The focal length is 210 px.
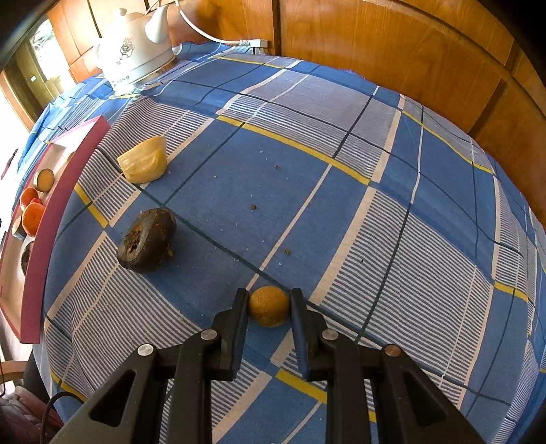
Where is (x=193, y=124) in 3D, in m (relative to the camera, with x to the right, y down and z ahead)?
(-0.081, -0.122, 0.190)

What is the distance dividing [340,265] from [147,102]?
0.307m

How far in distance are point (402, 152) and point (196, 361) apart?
0.232 meters

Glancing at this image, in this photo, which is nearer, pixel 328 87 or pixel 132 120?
pixel 132 120

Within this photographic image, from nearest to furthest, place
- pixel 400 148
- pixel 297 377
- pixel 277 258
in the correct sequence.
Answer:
pixel 297 377, pixel 277 258, pixel 400 148

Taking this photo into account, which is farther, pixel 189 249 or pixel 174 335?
pixel 189 249

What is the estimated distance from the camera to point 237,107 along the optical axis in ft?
0.644

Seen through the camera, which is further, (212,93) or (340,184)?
(212,93)

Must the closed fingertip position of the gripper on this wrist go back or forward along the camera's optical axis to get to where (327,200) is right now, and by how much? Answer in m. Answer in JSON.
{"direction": "forward", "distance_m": 0.022}

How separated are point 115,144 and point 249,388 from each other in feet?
0.866

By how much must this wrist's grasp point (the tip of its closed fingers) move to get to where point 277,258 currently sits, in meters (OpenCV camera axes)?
(0.005, -0.024, 0.007)

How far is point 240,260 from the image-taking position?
0.136 meters

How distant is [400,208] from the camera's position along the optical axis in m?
0.146

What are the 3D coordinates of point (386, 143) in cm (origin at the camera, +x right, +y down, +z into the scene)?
(11.9, -9.6, 17.2)

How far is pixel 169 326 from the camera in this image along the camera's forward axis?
4.67 inches

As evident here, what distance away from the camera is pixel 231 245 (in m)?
0.141

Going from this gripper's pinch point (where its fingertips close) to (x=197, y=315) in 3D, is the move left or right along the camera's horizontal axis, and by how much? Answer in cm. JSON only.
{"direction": "left", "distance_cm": 4.6}

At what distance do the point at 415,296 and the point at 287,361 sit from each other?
10.1 centimetres

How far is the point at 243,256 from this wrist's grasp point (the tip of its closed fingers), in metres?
0.031

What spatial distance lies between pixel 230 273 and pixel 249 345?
48 mm

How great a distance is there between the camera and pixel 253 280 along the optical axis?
131 millimetres

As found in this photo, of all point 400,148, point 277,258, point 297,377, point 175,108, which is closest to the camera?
point 297,377

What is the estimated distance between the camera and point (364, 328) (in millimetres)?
115

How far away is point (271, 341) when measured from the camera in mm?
116

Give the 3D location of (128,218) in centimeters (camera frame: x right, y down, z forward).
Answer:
(-12.0, -1.7, 15.0)

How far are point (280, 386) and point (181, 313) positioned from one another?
0.254ft

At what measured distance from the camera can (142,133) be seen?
0.630 feet
